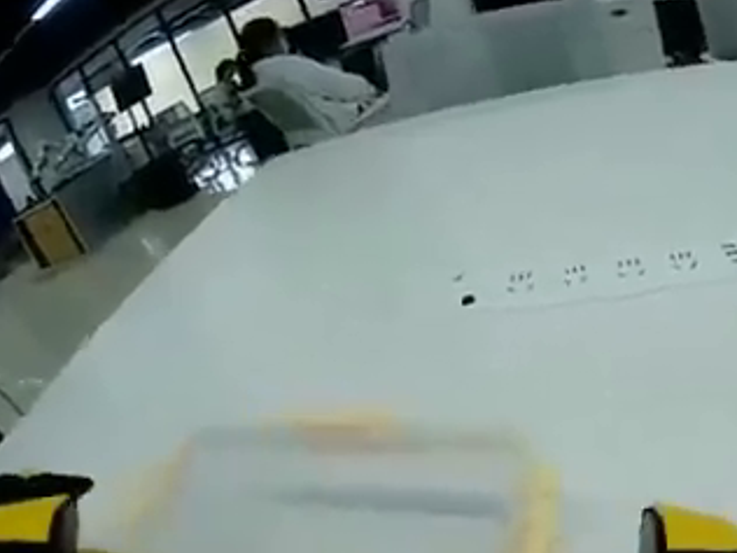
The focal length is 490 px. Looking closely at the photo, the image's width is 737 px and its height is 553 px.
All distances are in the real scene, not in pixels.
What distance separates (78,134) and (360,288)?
541.0cm

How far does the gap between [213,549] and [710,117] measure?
68.3cm

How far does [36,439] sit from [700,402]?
1.882 feet

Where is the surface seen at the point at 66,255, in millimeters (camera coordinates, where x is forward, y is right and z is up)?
(4287, -3026, 213)

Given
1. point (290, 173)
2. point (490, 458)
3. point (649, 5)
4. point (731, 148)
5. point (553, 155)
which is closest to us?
point (490, 458)

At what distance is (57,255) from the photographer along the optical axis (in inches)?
170.08

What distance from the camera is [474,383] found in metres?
0.30

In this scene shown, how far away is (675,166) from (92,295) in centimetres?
359.3

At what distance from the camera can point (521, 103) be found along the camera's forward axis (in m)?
0.77

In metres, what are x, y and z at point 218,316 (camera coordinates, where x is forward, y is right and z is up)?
(0.502, -0.158, -0.042)

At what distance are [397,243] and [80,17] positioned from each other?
239.89 inches

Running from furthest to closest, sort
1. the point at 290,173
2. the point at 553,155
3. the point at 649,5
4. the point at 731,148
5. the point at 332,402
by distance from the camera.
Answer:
the point at 649,5 > the point at 290,173 > the point at 553,155 > the point at 731,148 > the point at 332,402

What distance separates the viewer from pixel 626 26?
6.506 feet

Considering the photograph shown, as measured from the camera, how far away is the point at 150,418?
383 mm

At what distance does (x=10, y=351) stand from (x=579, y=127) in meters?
3.78

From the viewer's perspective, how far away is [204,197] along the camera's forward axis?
13.818ft

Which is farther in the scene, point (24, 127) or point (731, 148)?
point (24, 127)

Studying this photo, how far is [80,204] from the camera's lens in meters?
4.16

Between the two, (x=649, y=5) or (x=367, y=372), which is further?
(x=649, y=5)

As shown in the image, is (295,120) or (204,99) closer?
(295,120)

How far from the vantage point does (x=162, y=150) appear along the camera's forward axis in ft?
15.50

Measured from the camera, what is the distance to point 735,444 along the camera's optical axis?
185 mm

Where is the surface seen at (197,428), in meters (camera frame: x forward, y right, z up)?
(0.353, -0.132, -0.118)
